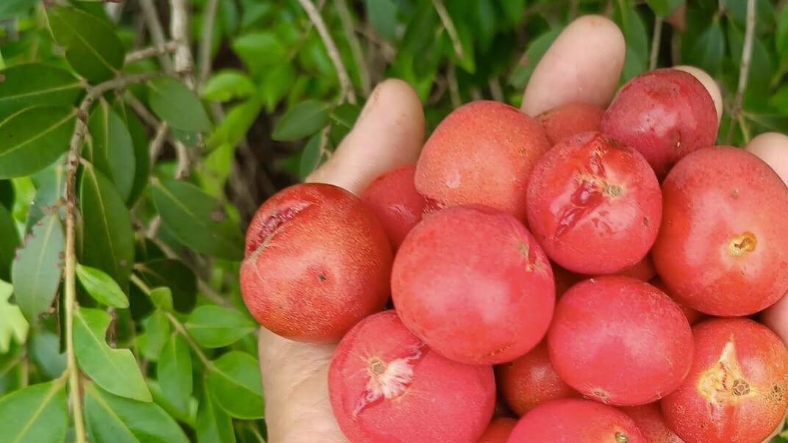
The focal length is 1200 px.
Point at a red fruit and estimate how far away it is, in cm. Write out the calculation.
Pixel: (728, 233)
Edges: (715, 148), (740, 315)
Size in pixels = √((740 − 715)² + (315 − 148)²) = 169 px
Actual size ≈ 3.8 cm
Distance from the camera = focal length × actual size ÷ size in pixels = 1200 × 3.8 ÷ 169 = 27.0 cm
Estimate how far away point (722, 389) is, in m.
0.261
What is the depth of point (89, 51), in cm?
28.8
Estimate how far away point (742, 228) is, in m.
0.263
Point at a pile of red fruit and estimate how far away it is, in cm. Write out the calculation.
Pixel: (549, 313)
Edges: (242, 281), (780, 340)
Size in pixels = √((780 − 242)² + (340 − 281)²) = 541 px
Actual size ≈ 11.9 cm
Distance from the camera = focal length × actual size ÷ size in pixels = 1200 × 11.9 ÷ 541 = 26.4 cm
